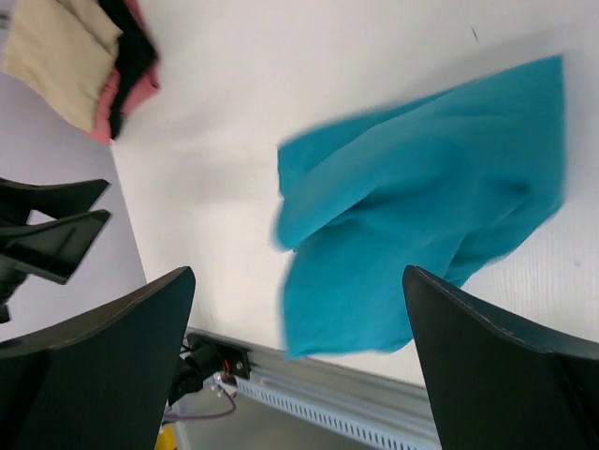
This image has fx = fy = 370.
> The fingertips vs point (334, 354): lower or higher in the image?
higher
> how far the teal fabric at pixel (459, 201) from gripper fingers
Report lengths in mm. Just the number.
232
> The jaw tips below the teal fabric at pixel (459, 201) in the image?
yes
